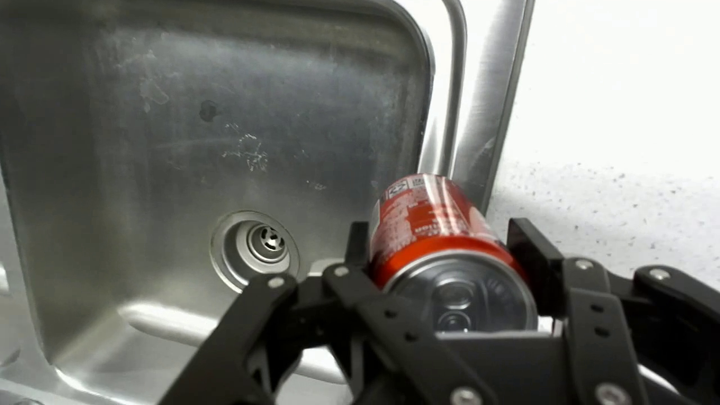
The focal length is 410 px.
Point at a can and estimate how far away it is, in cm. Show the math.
Position in the image: (443, 263)
Edge pixels: (407, 298), (494, 233)
Size in the image = sqrt((494 - 407)^2 + (298 - 233)^2) = 109 px
Physical size ≈ 3.9 cm
Depth = focal length * physical size / size in the image = 410 * 3.9 / 109 = 14.7 cm
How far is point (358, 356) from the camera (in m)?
0.105
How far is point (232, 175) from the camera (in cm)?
44.8
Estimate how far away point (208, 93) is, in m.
0.420
